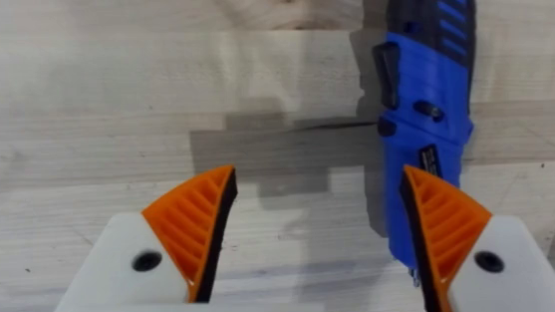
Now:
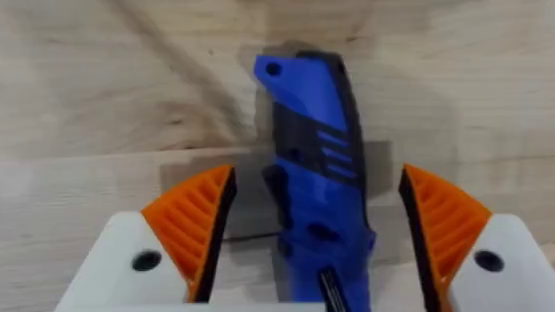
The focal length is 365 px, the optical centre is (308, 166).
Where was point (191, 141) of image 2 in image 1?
[302, 21]
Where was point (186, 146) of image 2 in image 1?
[297, 26]
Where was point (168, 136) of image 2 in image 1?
[281, 14]
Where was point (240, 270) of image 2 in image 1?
[335, 157]
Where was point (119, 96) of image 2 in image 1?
out of view
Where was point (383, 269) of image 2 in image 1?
[469, 167]
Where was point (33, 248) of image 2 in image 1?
[155, 121]
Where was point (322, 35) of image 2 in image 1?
out of view
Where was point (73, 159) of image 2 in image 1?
[192, 35]
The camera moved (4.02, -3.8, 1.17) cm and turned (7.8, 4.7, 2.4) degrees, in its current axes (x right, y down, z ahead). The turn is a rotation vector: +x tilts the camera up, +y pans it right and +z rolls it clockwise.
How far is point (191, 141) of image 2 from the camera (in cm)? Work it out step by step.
In image 1: (302, 21)
Lens distortion: small
Without the rotation = (302, 21) rotated by (-7.8, -4.7, -2.4) degrees = (268, 76)
Shift in x = 268 − 191 = 77 px
Pixels from centre = 268 − 308 = -40 px
Depth = (focal length × move right − pixels from centre × move ahead) / shift = (365 × 4.02 − (-40) × 1.17) / 77 = (1467.3 − (-46.8)) / 77 = 1514.1 / 77 = 19.7 cm
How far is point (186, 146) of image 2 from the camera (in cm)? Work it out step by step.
In image 1: (297, 26)
Lens distortion: small
Without the rotation = (297, 26) rotated by (-7.8, -4.7, -2.4) degrees = (263, 81)
Shift in x = 263 − 186 = 77 px
Pixels from centre = 263 − 308 = -45 px
Depth = (focal length × move right − pixels from centre × move ahead) / shift = (365 × 4.02 − (-45) × 1.17) / 77 = (1467.3 − (-52.65)) / 77 = 1519.95 / 77 = 19.7 cm
